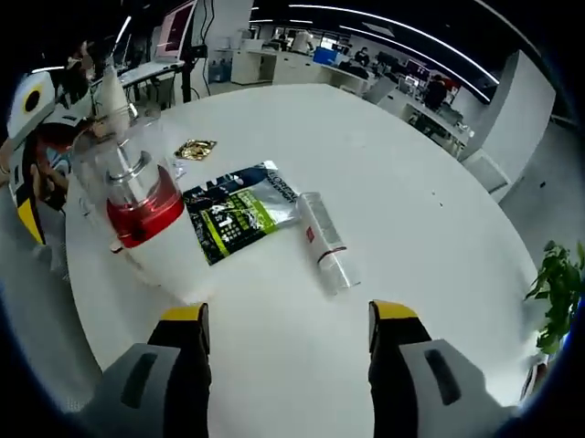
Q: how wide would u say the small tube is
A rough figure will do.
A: 0.03 m
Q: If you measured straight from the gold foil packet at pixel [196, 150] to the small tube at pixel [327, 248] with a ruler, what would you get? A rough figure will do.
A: 0.28 m
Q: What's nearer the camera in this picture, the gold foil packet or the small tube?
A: The small tube
